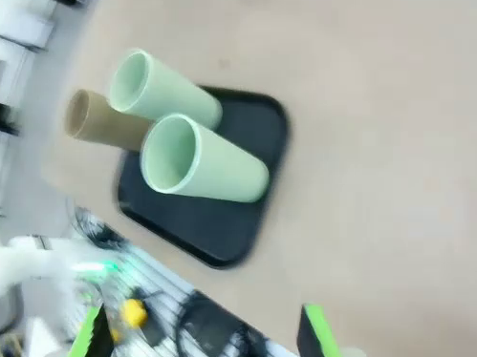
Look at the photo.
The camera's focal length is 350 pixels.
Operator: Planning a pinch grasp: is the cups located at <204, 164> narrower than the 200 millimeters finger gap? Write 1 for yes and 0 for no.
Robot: 1
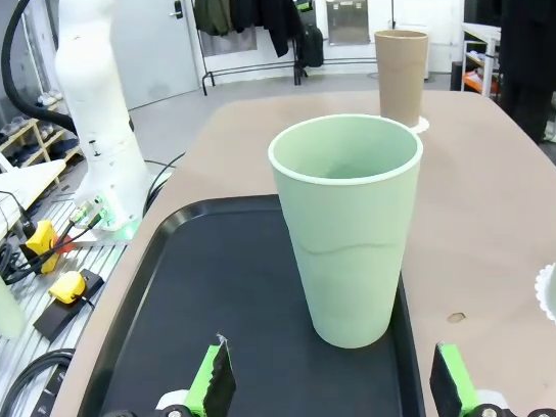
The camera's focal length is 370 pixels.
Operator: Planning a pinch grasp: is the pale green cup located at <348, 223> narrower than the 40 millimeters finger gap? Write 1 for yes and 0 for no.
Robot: 0
